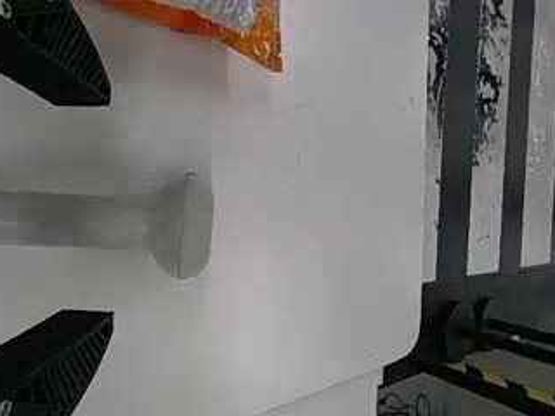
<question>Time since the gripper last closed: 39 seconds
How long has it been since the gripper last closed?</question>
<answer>It has been 39 seconds since the gripper last closed.</answer>
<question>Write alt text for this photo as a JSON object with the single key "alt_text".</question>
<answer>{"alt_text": "Wrist camera view of two black gripper fingers and a grey rounded tip over a white surface, with part of an orange bag at the top and dark bars at the right"}</answer>
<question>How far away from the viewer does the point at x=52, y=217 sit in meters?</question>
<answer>0.23 m.</answer>
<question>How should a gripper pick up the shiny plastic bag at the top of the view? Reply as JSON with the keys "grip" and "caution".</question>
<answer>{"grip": "Move until the whole bag is in view, then close gently on its body", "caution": "The thin plastic may slip or tear if squeezed or pulled hard"}</answer>
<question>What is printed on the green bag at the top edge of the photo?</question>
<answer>The bag at the top edge is orange with a clear or silvery part, not green, and no readable print is in view.</answer>
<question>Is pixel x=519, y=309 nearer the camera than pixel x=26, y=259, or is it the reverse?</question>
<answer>Pixel x=26, y=259.</answer>
